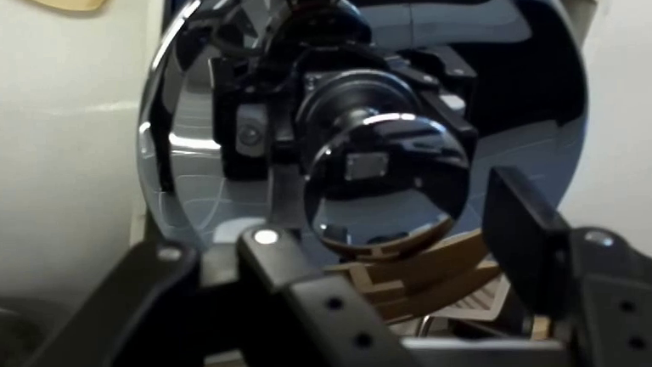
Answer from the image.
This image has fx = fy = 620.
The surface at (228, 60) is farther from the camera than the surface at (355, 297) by 6.2 cm.
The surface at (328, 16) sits 16.1 cm from the camera.
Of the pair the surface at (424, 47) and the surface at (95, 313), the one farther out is the surface at (424, 47).
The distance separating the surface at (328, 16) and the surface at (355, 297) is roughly 8.6 cm.
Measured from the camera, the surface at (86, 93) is 23.0 cm away.
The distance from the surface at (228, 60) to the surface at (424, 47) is 5.3 cm.
